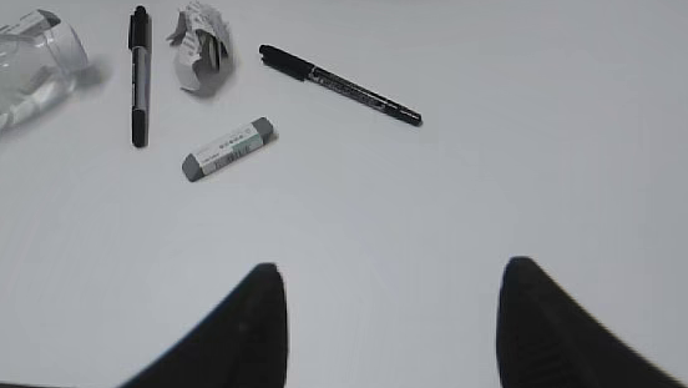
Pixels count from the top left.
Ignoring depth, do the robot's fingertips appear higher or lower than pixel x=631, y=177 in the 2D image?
In the 2D image, the robot's fingertips appear lower than pixel x=631, y=177.
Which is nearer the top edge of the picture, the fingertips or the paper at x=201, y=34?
The paper at x=201, y=34 is closer to the top edge than the fingertips.
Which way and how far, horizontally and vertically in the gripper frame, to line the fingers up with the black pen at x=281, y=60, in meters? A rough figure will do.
Go 0.08 m to the left and 0.03 m down.
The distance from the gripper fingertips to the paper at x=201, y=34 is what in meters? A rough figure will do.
It's 0.36 m.
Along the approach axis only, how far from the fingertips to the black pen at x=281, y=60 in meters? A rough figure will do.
0.35 m.
